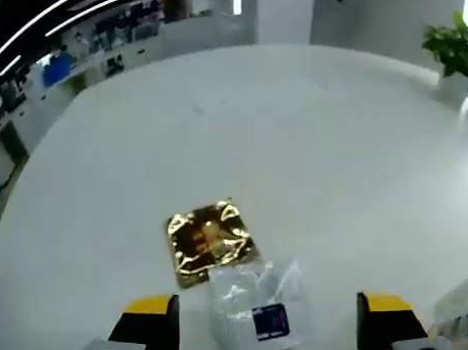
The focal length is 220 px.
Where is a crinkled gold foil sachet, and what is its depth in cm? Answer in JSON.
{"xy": [208, 243], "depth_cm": 16.3}
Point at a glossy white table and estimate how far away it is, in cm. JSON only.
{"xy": [322, 136], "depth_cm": 25.7}
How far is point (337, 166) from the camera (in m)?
0.220
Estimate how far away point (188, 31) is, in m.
0.689
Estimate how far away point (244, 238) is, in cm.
16.6
